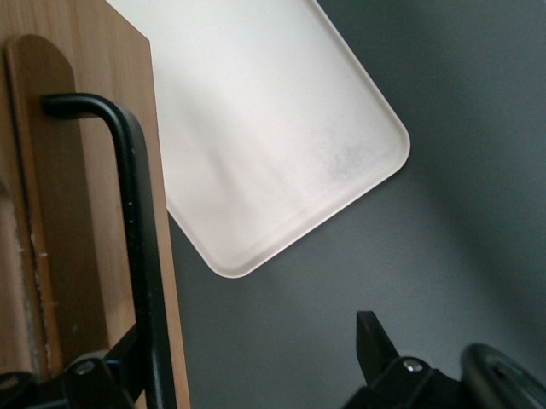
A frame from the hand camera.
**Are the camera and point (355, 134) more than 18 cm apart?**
Yep.

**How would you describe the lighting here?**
Dim and soft, with darker corners

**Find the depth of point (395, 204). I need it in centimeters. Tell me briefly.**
Depth: 36.7 cm.

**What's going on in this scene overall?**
A pale, tray-like object with rounded corners lies on a plain dark grey surface. On the left is a light wooden object with a curved black bar in front of it, and black mechanical parts that look like a gripper show along the bottom edge.

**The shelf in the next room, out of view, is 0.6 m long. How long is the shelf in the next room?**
The shelf in the next room is 0.6 m long.

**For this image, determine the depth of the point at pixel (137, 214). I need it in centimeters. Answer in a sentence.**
Its depth is about 11.3 cm.

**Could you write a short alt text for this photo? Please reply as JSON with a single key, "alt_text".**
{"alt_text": "A white tray-like panel with rounded corners on a dark grey surface, beside a wooden piece with a curved black bar, with black gripper parts at the bottom edge."}

